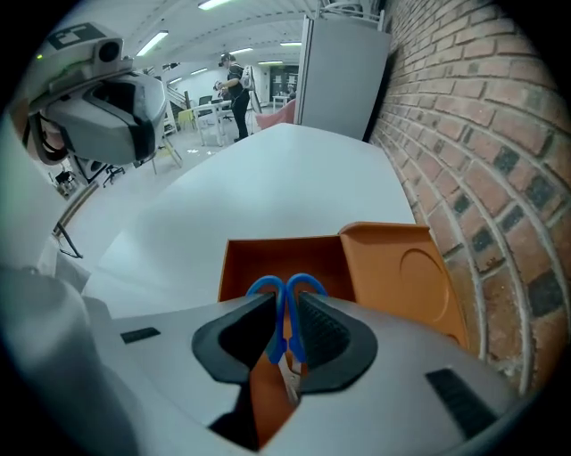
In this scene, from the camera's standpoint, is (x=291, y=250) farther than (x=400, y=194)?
No

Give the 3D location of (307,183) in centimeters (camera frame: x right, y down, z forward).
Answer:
(4.6, -10.0, 30.5)

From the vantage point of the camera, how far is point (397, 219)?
26.7 centimetres

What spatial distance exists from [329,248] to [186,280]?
19.4 cm

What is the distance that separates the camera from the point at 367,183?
0.34 metres

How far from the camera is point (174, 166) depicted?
6.280 feet

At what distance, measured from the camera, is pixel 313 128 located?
0.66 meters

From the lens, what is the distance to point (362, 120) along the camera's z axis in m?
0.75

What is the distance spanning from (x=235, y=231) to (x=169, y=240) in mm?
118

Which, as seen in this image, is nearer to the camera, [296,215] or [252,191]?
[296,215]

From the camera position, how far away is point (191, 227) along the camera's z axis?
0.21m

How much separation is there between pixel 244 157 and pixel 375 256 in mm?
406

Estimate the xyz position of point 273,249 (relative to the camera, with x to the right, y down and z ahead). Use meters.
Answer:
(-0.015, 0.026, 0.147)

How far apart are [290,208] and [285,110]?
5.991 ft

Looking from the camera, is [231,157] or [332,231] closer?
[332,231]

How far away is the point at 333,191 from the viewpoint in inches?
11.65

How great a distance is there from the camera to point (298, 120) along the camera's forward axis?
91.9 centimetres

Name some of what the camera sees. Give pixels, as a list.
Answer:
- blue-handled scissors (265, 288)
- open orange container (268, 257)
- person (234, 85)
